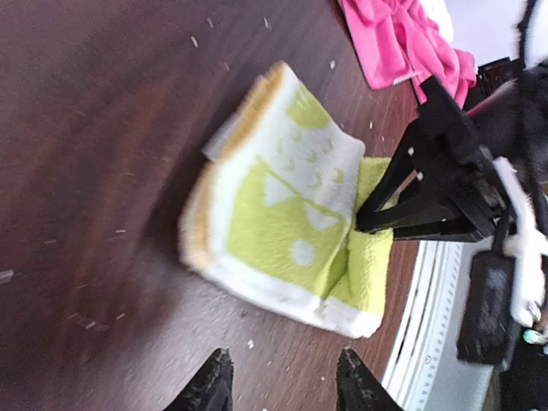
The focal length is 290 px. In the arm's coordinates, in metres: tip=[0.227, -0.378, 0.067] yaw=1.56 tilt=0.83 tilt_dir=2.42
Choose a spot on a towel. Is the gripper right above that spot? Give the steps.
Towel: pixel (267, 223)
Spot straight below the gripper: (217, 329)
Error right in the image ≈ 0.021 m
Error up in the image ≈ 0.057 m
Image right, in the arm's axes = (cos(yaw), sin(yaw)) = (cos(1.56), sin(1.56)) = (0.011, 1.000)
Image up, in the arm's axes = (-sin(yaw), cos(yaw)) = (-1.000, 0.011)
Move = error right × image right + error up × image up = 0.021 × (0.011, 1.000) + 0.057 × (-1.000, 0.011) = (-0.057, 0.022) m
New position = tip + move = (0.227, -0.378) + (-0.057, 0.022) = (0.170, -0.356) m
Length of the move = √((-0.057)² + 0.022²) = 0.061 m
Lined up (within 0.02 m)? 0.061 ≥ 0.02, so no
